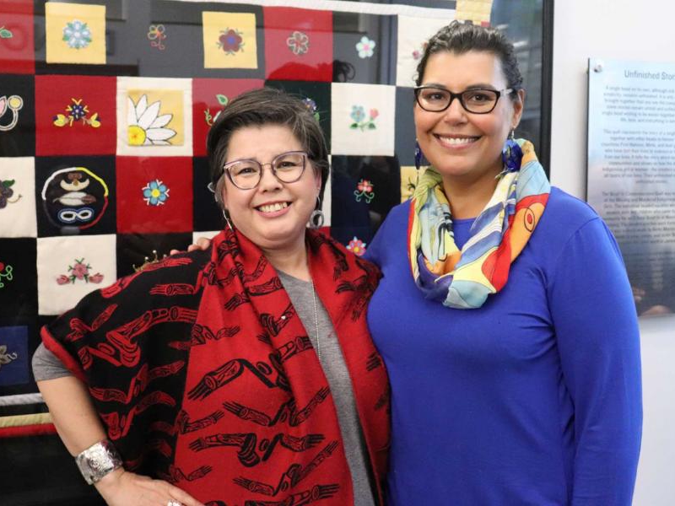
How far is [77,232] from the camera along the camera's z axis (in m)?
1.37

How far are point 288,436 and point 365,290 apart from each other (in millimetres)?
332

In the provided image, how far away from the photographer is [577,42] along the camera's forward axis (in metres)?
1.81

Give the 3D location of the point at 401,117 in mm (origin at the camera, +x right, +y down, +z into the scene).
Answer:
(158, -336, 1622)

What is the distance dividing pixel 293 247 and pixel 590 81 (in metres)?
1.05

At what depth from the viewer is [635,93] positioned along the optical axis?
1.86 meters

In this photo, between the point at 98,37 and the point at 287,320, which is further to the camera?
the point at 98,37

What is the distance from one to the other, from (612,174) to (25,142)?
4.92 feet

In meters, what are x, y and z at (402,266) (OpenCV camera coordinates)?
(0.12, 0.03, 1.27)

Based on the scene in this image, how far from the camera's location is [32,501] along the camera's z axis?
54.0 inches

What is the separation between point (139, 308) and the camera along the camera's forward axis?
1.12 m

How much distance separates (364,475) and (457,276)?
410mm

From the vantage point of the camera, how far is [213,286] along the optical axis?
3.79 feet

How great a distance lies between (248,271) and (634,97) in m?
1.29

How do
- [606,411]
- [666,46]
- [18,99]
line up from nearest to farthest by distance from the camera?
[606,411], [18,99], [666,46]

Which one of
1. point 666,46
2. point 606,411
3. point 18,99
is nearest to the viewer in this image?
point 606,411

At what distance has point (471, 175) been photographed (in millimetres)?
1202

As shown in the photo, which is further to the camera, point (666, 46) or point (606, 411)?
point (666, 46)

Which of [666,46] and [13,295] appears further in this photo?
[666,46]

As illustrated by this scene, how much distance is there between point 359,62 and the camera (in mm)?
1572

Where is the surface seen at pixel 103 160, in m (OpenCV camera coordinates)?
(-0.49, -0.20, 1.38)

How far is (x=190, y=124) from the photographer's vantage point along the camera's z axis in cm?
144

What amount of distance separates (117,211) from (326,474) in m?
0.71
